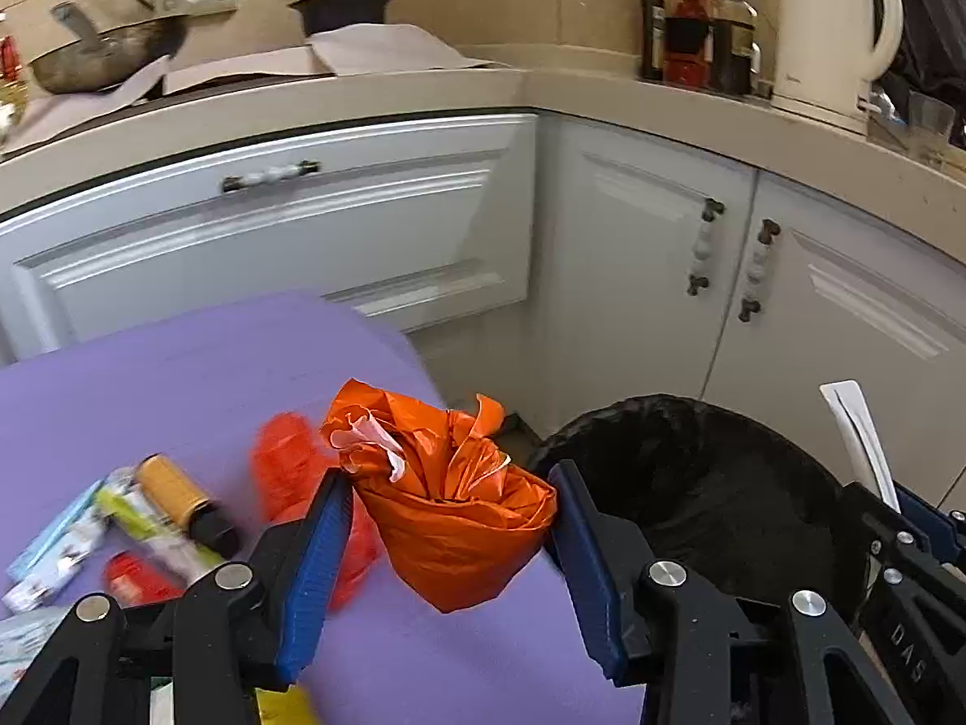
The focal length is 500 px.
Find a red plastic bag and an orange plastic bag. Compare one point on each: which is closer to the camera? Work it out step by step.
Red plastic bag: at (290, 457), depth ≈ 20.5 cm
Orange plastic bag: at (462, 519), depth ≈ 9.6 cm
Compare the depths: 9.6 < 20.5
Closer: orange plastic bag
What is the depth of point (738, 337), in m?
0.51
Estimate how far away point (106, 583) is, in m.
0.16
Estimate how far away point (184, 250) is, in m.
0.53
